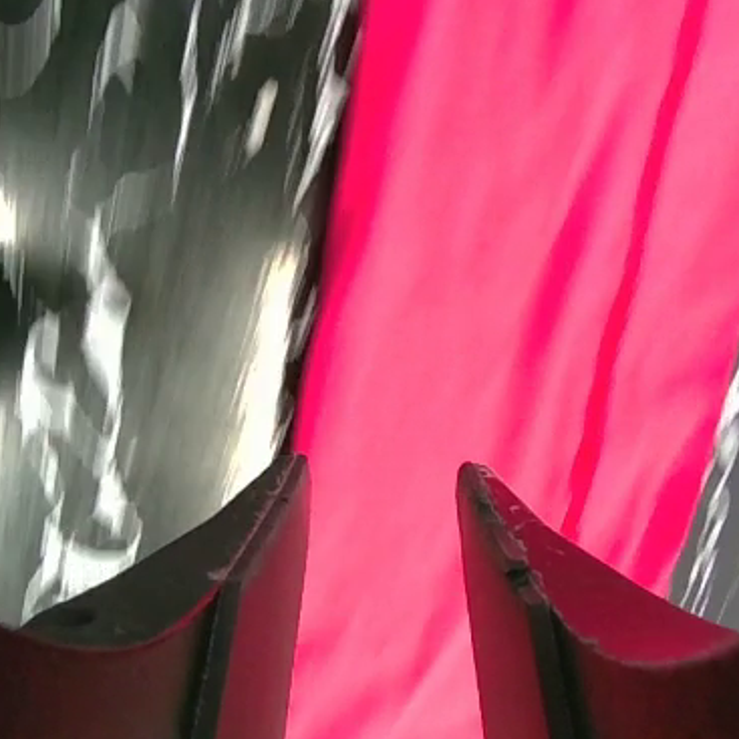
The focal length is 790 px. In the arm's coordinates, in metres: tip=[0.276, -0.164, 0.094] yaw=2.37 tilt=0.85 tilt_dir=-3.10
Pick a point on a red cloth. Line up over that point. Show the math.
Red cloth: pixel (588, 57)
Going straight down, the gripper lands at: (188, 375)
Gap right in the picture ≈ 0.150 m
Gap up in the picture ≈ 0.093 m
Picture right, in the arm's axes = (cos(yaw), sin(yaw)) = (cos(2.37), sin(2.37)) = (-0.717, 0.697)
Picture up, in the arm's axes = (-sin(yaw), cos(yaw)) = (-0.697, -0.717)
Move = gap right × picture right + gap up × picture up = 0.150 × (-0.717, 0.697) + 0.093 × (-0.697, -0.717) = (-0.172, 0.038) m
Target = tip + move = (0.276, -0.164) + (-0.172, 0.038) = (0.104, -0.126) m
Distance to move = √((-0.172)² + 0.038²) = 0.176 m
Lined up before moving (within 0.02 m)? 0.176 ≥ 0.02, so no
